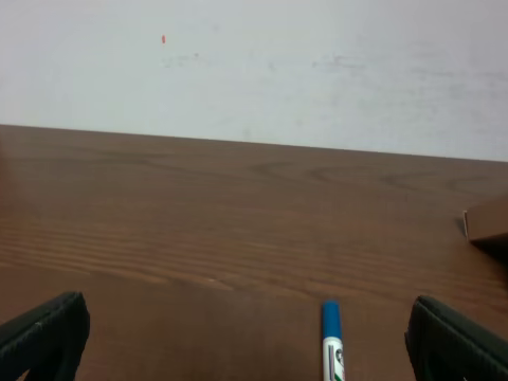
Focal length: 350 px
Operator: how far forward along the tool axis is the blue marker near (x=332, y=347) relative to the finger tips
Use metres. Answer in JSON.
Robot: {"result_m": 0.109}
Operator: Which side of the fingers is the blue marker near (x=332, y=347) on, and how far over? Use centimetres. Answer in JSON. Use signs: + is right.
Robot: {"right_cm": 6.7}
